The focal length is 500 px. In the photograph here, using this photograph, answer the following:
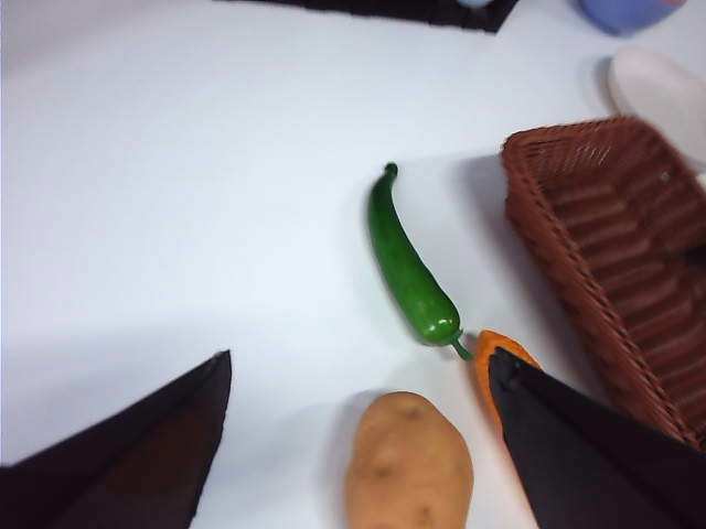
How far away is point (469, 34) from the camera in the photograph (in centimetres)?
58.3

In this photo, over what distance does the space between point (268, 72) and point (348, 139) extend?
0.092 metres

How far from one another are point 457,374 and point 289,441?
0.129m

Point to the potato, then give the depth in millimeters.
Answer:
[410, 464], 239 millimeters

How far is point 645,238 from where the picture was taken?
44.2 cm

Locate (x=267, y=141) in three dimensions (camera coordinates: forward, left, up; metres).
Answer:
(0.400, 0.075, 0.099)

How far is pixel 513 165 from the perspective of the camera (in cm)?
38.2

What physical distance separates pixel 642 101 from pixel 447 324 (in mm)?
490

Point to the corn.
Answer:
[485,348]

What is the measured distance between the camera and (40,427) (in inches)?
10.09

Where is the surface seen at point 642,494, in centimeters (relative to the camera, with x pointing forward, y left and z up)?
(7.3, -4.1, -3.3)

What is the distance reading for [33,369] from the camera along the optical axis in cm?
26.8

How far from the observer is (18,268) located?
29.0 cm

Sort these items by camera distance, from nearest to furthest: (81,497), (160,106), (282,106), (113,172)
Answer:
(81,497)
(113,172)
(160,106)
(282,106)

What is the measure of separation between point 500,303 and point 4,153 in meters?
0.362

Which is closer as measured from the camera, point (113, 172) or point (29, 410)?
point (29, 410)

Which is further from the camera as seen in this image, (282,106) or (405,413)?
(282,106)

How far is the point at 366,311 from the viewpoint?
0.356 m

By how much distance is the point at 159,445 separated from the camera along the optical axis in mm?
92
